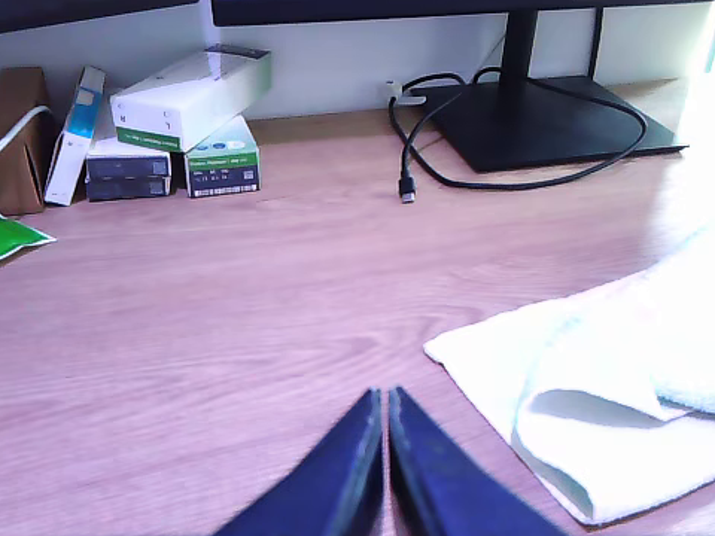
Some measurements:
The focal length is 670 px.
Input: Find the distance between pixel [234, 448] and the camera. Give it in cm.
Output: 28.0
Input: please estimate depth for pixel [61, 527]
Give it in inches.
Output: 9.8
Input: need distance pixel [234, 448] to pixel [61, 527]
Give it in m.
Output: 0.068
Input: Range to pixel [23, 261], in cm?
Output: 39.8
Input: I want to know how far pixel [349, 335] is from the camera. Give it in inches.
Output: 13.5
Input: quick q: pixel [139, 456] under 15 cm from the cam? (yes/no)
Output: No
